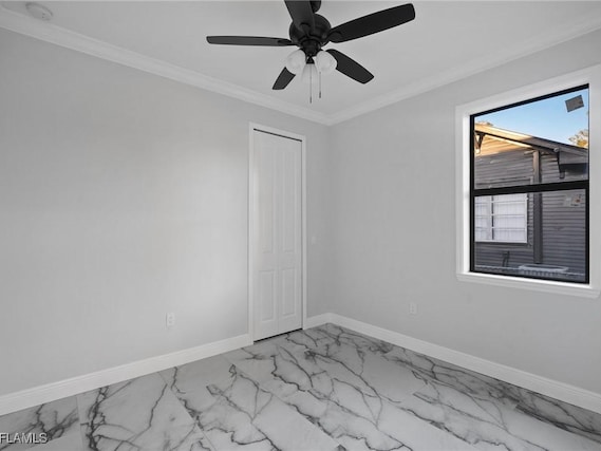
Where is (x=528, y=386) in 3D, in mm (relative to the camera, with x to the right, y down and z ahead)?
(1728, 1215, 2464)

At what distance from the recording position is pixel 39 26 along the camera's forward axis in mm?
2366

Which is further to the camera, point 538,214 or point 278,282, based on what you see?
point 278,282

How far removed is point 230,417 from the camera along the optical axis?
7.21ft

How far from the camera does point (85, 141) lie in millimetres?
2592

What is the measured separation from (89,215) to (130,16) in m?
1.44

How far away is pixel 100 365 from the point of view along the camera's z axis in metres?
2.64

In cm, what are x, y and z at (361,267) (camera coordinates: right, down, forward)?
(72, 49, 386)

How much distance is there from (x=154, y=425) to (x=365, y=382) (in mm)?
1512

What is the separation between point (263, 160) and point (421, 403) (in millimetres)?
2695

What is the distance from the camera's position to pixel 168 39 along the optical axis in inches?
99.7

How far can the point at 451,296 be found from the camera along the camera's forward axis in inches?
118

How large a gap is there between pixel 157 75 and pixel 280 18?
4.22 feet

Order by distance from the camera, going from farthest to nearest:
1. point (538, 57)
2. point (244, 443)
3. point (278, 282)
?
point (278, 282) > point (538, 57) > point (244, 443)

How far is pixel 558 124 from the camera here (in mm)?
2518

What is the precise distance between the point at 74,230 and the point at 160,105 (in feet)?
4.07

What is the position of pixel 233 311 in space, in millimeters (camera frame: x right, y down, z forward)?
(-665, 860, 3387)

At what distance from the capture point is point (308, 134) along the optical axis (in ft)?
13.3

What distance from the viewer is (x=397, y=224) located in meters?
3.44

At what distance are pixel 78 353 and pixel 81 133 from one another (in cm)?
164

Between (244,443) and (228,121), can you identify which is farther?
(228,121)

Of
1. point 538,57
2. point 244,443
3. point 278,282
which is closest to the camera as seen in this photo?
point 244,443

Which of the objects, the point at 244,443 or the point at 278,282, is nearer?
the point at 244,443
